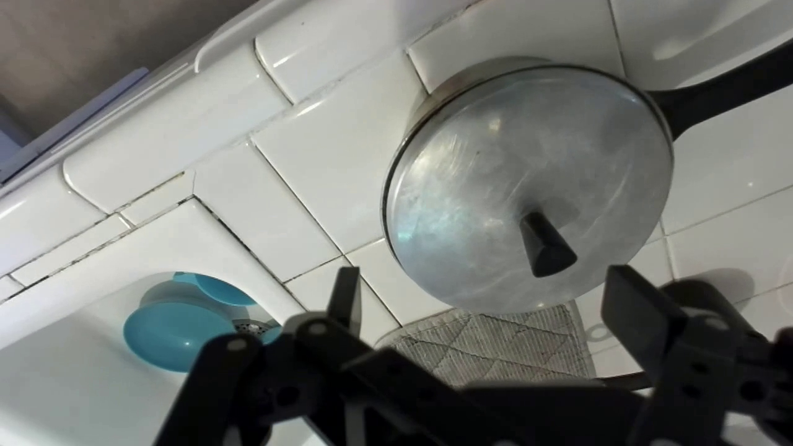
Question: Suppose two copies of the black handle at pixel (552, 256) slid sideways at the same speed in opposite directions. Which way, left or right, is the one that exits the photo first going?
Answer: Right.

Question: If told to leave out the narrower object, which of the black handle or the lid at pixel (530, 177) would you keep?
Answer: The lid.

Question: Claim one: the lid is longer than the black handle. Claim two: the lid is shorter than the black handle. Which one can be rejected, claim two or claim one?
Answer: Claim two.

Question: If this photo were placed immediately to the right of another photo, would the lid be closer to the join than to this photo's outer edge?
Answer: No.

